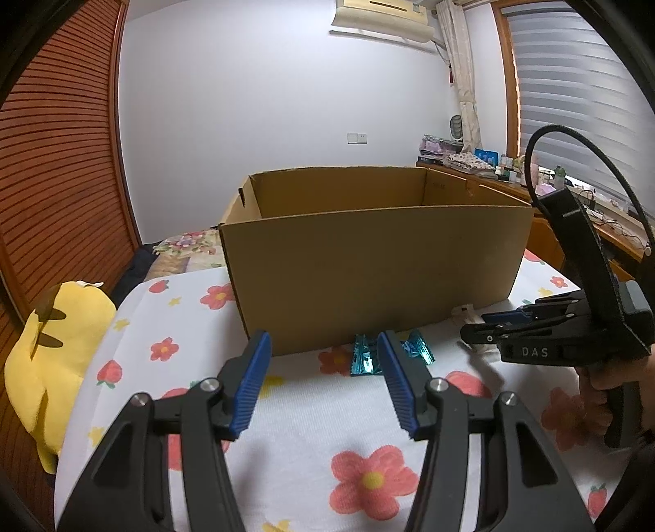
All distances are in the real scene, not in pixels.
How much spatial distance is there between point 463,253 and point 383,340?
0.452 feet

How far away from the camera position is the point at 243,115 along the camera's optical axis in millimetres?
1549

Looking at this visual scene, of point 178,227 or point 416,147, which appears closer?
point 178,227

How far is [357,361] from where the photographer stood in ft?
0.64

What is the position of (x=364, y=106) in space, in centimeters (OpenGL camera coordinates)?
(31.5, 136.0, -173.0)

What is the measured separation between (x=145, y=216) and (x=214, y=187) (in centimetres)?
67.5

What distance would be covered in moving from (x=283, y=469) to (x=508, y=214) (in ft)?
0.91

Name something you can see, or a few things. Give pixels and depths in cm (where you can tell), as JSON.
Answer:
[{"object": "yellow plush toy", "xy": [53, 348]}, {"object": "wooden slatted door", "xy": [53, 164]}, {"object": "open cardboard box", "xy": [369, 266], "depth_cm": 18.0}, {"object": "cluttered wooden counter", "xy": [607, 235]}]

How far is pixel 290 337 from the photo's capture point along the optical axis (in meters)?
0.20

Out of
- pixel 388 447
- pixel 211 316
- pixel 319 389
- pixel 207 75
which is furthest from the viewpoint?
pixel 207 75

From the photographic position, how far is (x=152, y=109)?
1282mm

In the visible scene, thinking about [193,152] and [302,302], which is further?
[193,152]

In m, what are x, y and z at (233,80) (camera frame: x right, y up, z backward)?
(-0.684, 1.432, -1.378)

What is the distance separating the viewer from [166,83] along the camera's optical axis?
1.21 m

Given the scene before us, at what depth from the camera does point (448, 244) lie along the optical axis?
7.35 inches

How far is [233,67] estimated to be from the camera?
1321mm

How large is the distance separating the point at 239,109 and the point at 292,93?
0.42 m

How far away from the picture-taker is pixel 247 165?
5.764 feet
